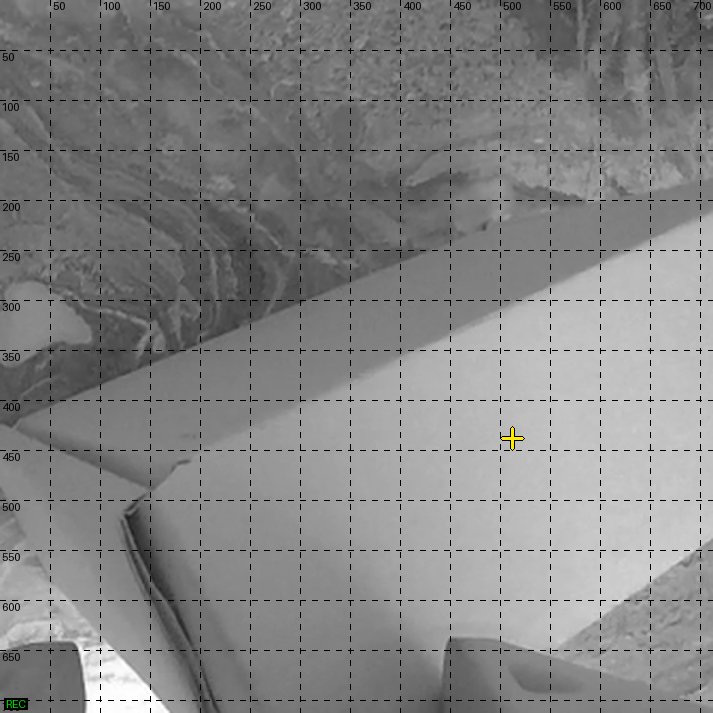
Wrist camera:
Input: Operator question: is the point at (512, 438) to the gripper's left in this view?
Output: No.
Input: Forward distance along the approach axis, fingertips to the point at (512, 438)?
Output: 26 mm.
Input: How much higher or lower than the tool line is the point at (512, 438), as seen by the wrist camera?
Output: Up by 18 mm.
